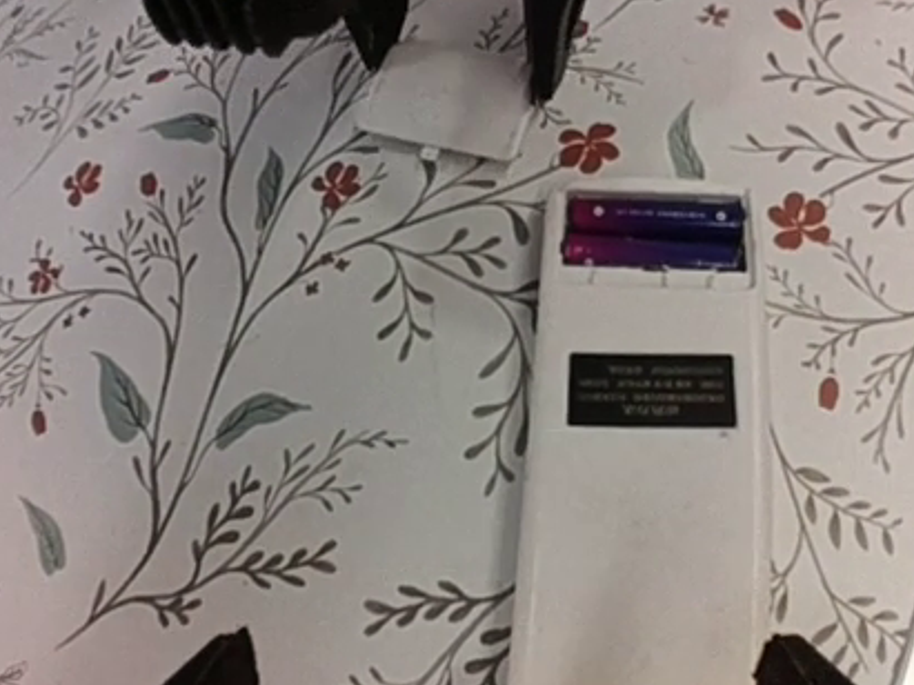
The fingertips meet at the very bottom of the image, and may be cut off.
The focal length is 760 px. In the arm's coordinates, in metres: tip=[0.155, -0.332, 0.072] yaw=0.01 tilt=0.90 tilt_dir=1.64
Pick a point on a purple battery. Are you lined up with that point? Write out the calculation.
Purple battery: pixel (583, 250)
Where the gripper would land if it went straight down: (530, 665)
Error right in the picture: about 0.014 m
Error up in the picture: about 0.096 m
Picture right, in the arm's axes = (cos(yaw), sin(yaw)) = (cos(0.01), sin(0.01)) = (1.000, 0.010)
Picture up, in the arm's axes = (-sin(yaw), cos(yaw)) = (-0.010, 1.000)
Move = error right * picture right + error up * picture up = 0.014 * (1.000, 0.010) + 0.096 * (-0.010, 1.000) = (0.013, 0.096) m
Goal = tip + move = (0.155, -0.332) + (0.013, 0.096) = (0.168, -0.236) m
Distance to move = sqrt(0.013^2 + 0.096^2) = 0.097 m
Lined up (within 0.02 m)? 0.097 >= 0.02, so no
